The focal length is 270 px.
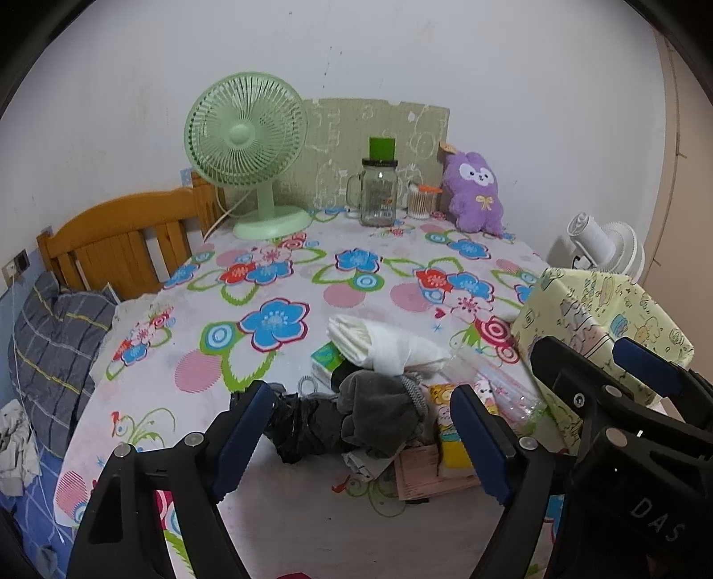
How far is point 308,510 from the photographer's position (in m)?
0.147

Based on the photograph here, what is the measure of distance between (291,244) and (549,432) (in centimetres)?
47.0

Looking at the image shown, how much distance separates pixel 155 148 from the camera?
474 millimetres

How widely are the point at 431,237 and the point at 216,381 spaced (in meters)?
0.447

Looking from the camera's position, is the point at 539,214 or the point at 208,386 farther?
the point at 539,214

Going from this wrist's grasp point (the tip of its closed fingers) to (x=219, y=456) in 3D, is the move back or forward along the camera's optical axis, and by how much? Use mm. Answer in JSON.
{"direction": "back", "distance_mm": 67}

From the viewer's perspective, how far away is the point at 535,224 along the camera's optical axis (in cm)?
69.4

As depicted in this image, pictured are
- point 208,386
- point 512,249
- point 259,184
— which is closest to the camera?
point 208,386

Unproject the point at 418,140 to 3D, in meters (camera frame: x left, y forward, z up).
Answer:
(-0.141, 0.557, 0.411)

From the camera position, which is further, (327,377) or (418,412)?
(327,377)

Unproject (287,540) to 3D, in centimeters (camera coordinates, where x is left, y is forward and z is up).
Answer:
(4.7, 12.7, -14.9)

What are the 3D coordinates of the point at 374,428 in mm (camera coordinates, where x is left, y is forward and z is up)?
(-8, 149, -68)

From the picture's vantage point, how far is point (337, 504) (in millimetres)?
152

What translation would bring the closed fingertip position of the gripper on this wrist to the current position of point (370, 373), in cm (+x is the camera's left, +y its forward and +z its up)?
(-0.7, 3.2, -0.3)

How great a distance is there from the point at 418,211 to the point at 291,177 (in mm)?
314

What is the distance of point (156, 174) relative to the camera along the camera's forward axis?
0.516 m

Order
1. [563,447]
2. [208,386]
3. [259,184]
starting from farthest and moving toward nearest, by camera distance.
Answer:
[259,184] > [208,386] > [563,447]

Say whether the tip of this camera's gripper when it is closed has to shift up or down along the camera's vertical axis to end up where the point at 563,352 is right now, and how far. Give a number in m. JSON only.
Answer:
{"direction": "up", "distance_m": 0.019}

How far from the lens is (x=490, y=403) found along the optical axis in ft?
0.586

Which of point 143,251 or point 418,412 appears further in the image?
point 143,251

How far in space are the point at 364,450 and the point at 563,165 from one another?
0.914 meters

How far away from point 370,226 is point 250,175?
0.261 m

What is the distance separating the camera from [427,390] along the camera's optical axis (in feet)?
0.670

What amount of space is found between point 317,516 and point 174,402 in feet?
0.548

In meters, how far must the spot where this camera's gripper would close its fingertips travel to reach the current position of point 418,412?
0.058

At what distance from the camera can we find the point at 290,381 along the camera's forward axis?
0.238m

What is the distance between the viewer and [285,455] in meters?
0.171
